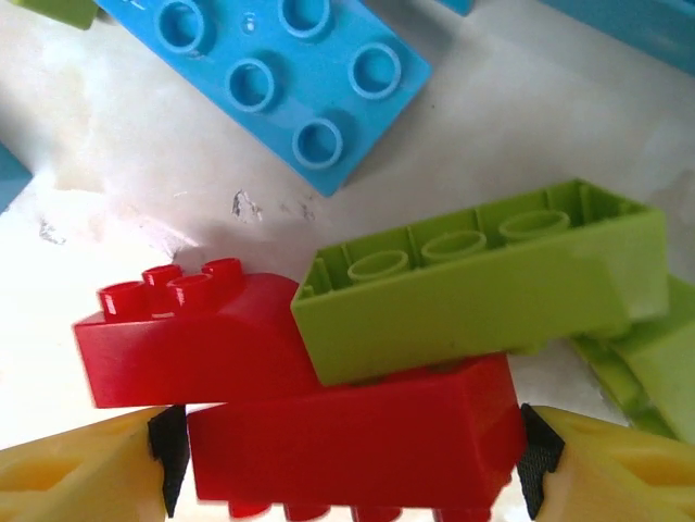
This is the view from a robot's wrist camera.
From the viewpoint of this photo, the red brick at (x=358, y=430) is 3 inches away.
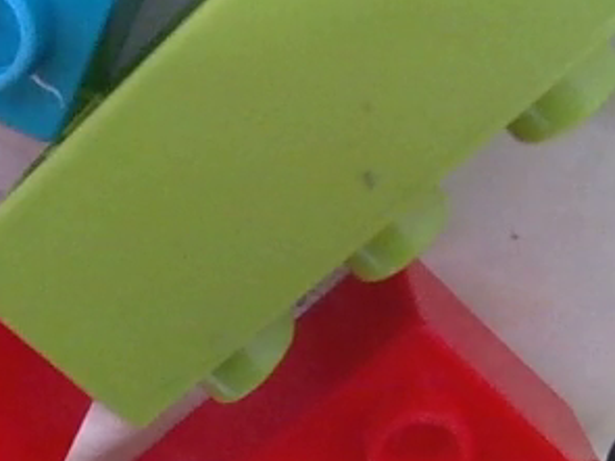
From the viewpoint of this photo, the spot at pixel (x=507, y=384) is 3 inches away.
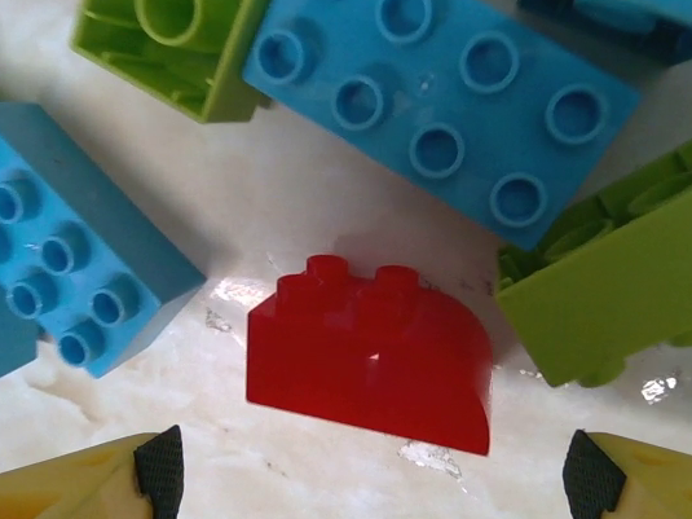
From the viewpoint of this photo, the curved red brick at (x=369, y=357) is 4 inches away.
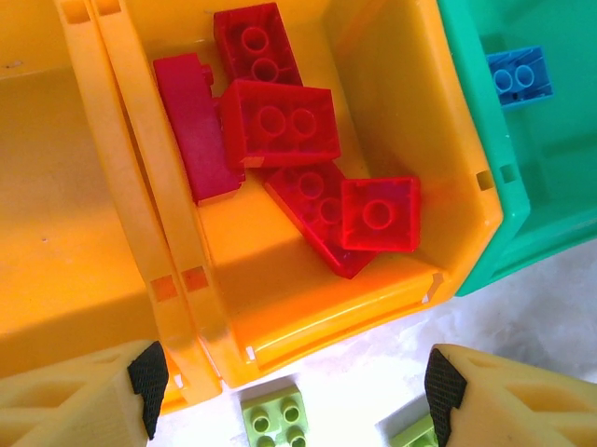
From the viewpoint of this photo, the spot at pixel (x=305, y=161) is 7 inches away.
